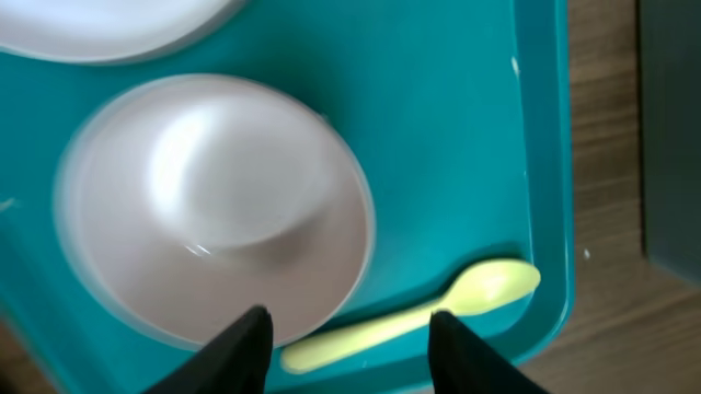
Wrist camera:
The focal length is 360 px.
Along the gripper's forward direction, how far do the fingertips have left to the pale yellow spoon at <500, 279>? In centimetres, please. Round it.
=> The pale yellow spoon at <500, 279> is 9 centimetres ahead.
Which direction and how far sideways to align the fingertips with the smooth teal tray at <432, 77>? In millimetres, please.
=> About 39 millimetres right, I think.
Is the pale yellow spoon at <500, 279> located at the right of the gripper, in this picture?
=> Yes.
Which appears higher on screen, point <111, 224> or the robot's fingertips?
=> Point <111, 224> is higher in the picture.
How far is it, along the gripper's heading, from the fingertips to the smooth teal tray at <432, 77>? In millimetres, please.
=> Estimated 108 millimetres.
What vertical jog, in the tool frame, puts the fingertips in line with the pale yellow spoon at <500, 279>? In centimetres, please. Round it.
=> For the arm to point straight at the pale yellow spoon at <500, 279>, its up/down shift in the gripper's frame is 6 centimetres down.
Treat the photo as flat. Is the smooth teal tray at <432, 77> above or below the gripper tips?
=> The smooth teal tray at <432, 77> appears above the gripper tips in the photo.
